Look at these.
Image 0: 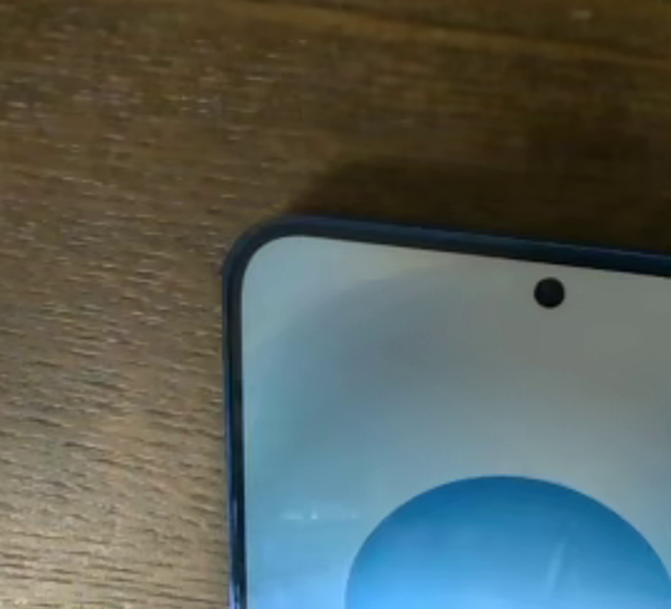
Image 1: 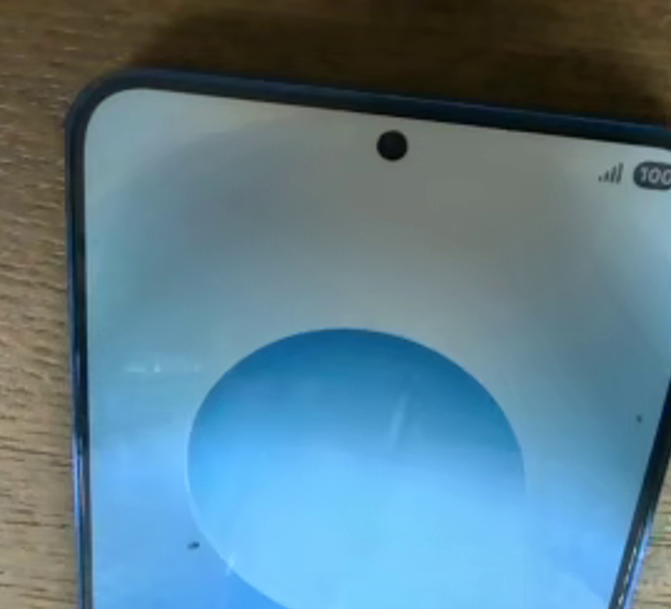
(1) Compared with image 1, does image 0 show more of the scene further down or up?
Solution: Up
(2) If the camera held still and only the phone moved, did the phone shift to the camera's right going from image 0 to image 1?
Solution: No
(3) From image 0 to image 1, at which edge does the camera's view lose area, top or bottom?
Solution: Top
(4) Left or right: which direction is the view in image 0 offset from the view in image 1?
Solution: Left
